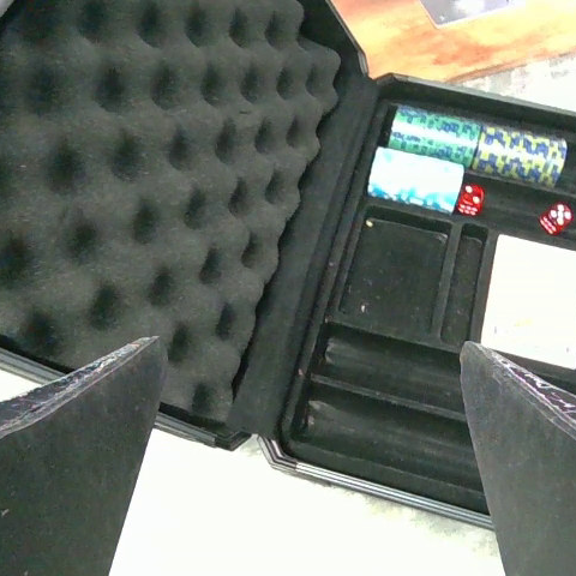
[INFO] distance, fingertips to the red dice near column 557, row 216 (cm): 31.7
